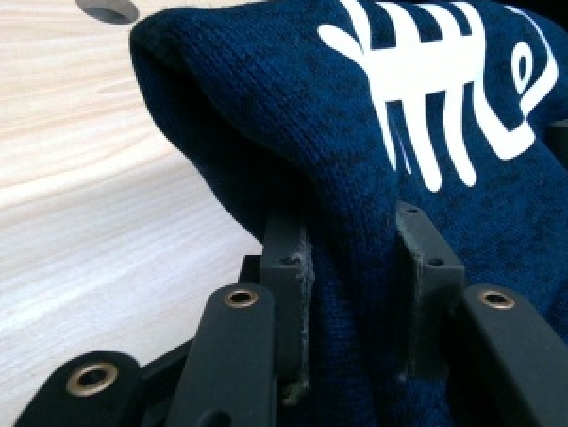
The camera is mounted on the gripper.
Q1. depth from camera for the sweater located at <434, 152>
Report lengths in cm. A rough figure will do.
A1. 13

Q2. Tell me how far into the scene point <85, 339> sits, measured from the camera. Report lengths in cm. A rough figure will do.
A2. 21

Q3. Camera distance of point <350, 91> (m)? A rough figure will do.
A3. 0.09

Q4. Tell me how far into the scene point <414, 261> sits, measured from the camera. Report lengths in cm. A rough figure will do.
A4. 7

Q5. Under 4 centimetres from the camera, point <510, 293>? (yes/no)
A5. No.

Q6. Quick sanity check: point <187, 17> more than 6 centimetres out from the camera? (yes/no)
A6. Yes.

